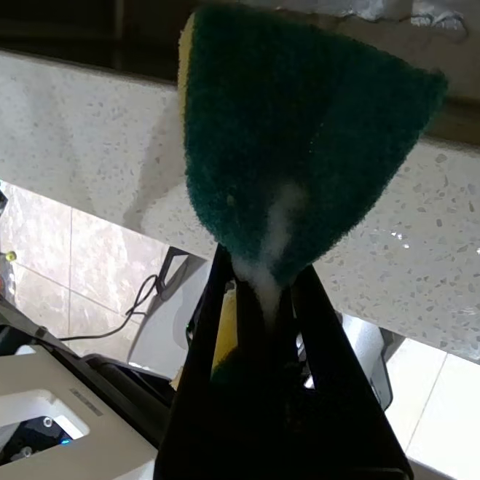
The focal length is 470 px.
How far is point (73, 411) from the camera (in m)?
0.42
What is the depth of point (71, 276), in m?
1.70
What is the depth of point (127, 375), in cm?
65.1
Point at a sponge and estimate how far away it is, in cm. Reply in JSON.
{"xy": [308, 108], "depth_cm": 8.8}
